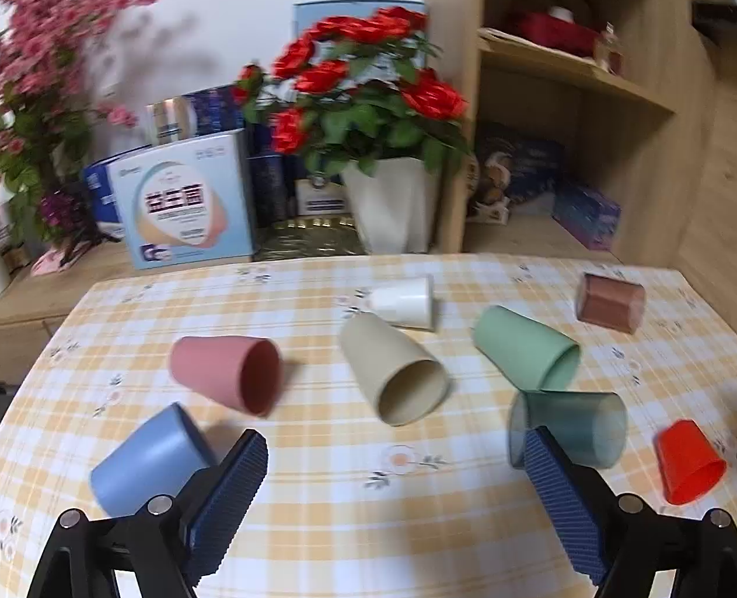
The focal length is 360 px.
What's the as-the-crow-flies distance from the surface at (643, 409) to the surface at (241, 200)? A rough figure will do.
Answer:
~67 centimeters
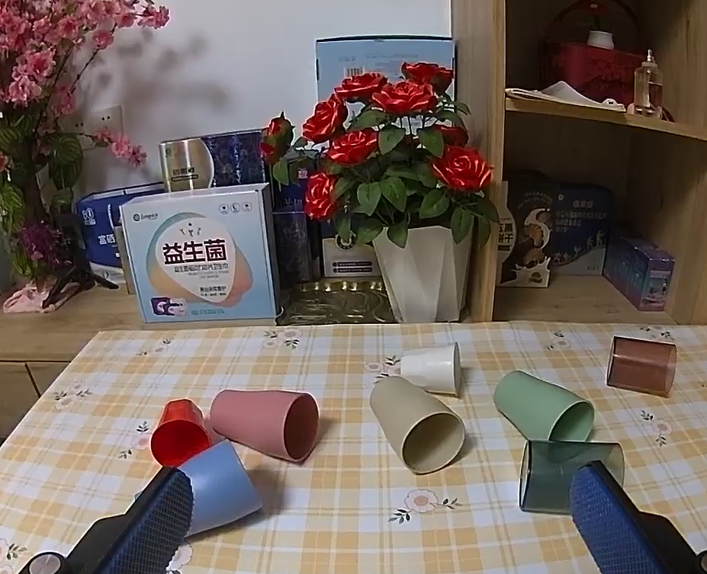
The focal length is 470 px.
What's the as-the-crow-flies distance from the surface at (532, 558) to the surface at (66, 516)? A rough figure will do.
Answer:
~45 centimeters
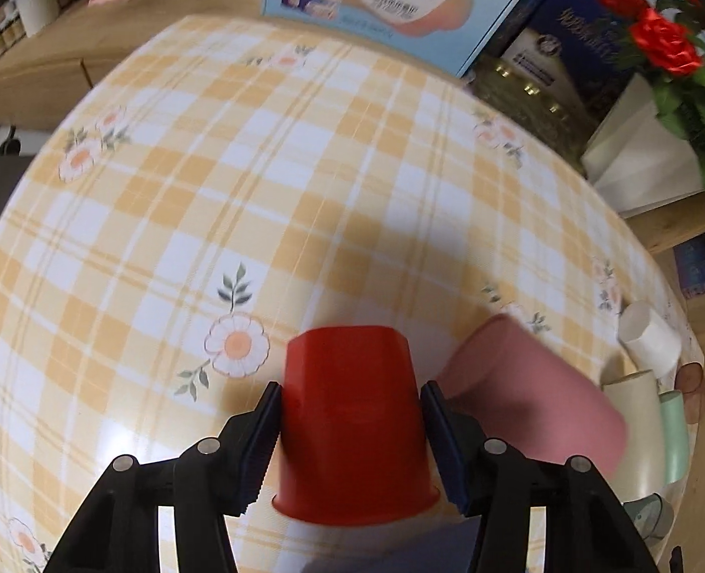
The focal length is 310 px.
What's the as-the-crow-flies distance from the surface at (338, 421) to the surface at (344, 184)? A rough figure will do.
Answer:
~13 centimeters
